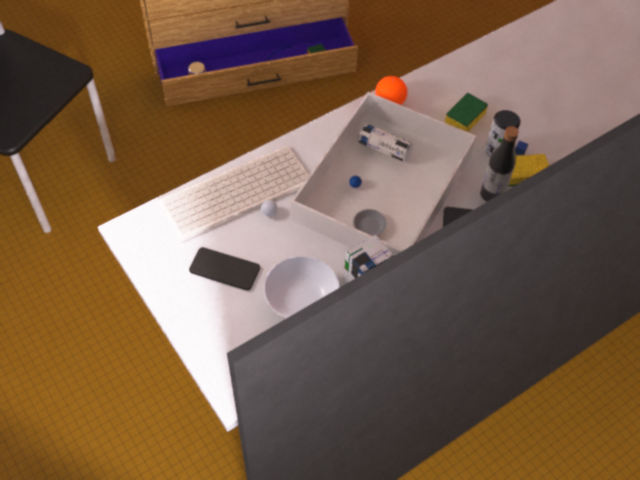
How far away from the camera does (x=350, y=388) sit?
5.413 feet

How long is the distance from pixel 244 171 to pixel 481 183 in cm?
58.8

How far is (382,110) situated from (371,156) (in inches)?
5.27

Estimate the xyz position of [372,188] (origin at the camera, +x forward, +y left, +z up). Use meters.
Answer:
(2.055, -0.129, 0.127)

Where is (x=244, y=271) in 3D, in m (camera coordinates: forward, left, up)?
(1.908, 0.172, -0.072)

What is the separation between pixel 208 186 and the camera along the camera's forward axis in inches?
79.95

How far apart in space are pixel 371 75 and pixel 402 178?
4.911 ft

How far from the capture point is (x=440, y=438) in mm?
2466

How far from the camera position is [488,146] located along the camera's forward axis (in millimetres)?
2100

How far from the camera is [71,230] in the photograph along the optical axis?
3.009m

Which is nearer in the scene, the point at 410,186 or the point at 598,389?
the point at 410,186

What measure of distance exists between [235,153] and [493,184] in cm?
145.9

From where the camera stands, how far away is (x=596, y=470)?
2555 millimetres

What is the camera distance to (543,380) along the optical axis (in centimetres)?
271.9

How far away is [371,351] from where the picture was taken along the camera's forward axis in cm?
156.6

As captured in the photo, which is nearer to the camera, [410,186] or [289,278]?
[289,278]

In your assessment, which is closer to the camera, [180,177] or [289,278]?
[289,278]
